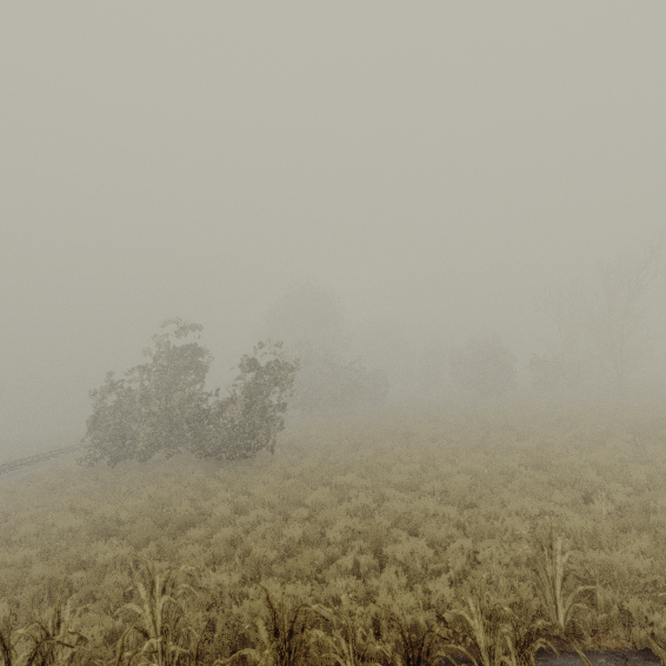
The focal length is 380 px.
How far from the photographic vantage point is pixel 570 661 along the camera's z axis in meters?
4.43

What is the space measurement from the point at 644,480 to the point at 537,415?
40.2 ft

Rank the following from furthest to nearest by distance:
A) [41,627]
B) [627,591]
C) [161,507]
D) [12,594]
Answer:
[161,507] → [12,594] → [627,591] → [41,627]

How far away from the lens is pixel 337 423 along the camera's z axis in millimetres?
27301

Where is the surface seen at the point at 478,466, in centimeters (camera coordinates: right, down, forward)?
(452, 421, 1157)

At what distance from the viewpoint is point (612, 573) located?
5249 millimetres

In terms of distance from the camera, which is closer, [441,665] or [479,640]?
[479,640]

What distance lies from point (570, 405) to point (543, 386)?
490 inches

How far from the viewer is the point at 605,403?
75.4 feet

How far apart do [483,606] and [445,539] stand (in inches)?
136

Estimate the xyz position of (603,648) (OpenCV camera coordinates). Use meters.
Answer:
(3.36, 3.96, 4.54)

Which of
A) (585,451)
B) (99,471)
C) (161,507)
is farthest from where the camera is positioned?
(99,471)

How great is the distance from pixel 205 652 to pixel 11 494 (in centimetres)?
1679

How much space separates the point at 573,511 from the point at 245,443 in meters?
11.7

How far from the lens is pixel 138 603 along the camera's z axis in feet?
19.5

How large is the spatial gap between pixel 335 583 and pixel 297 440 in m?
15.3

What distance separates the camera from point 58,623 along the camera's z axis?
3.86 m

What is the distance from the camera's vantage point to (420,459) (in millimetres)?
13017

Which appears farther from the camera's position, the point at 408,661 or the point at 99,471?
the point at 99,471

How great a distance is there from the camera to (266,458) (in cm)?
1605

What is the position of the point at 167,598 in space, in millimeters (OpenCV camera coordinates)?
(-1949, 3147, 4278)

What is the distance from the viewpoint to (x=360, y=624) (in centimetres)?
506

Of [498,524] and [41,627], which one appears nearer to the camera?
[41,627]
